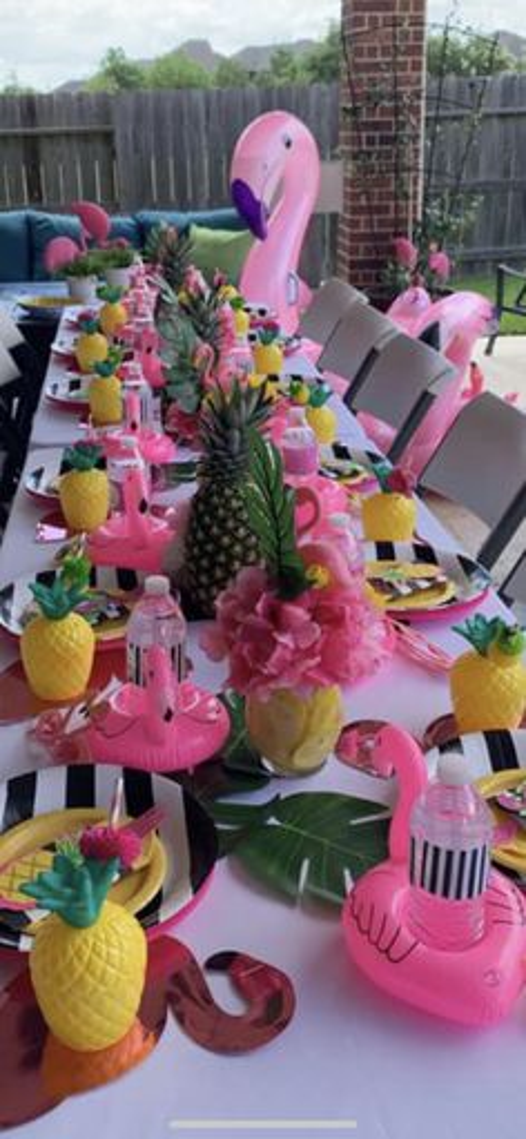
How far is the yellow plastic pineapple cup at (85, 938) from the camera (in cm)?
71.9
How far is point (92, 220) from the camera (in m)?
4.855
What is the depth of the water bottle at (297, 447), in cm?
165.5
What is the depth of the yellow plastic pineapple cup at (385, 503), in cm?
162.2
